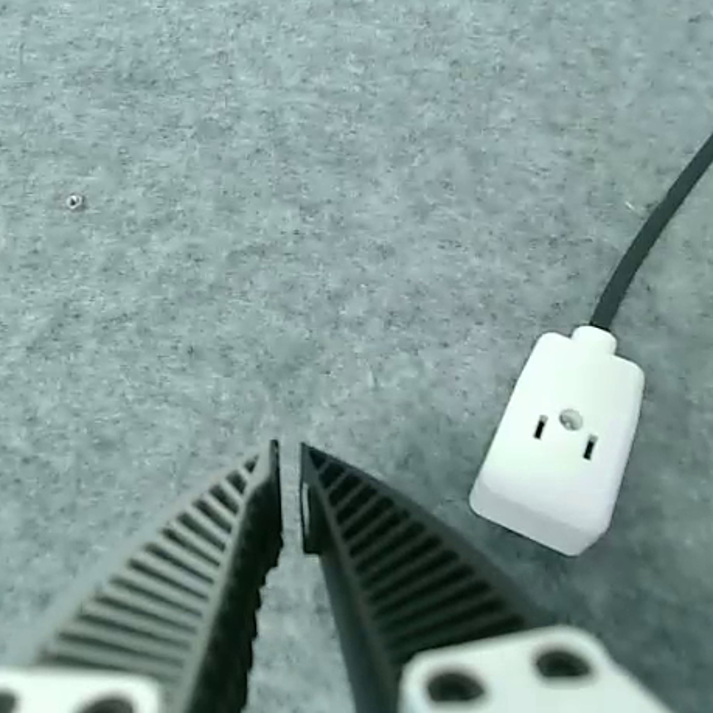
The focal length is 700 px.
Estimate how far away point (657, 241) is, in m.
0.209
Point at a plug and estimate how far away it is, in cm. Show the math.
Position in the image: (550, 476)
Edges: (506, 410), (627, 460)
Apparent size = √((627 − 506)² + (460 − 410)²) = 131 px
Real size ≈ 2.9 cm
Distance = focal length × real size ÷ apparent size = 700 × 2.9 ÷ 131 = 15.5 cm
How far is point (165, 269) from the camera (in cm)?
21.4
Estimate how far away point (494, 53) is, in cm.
24.5
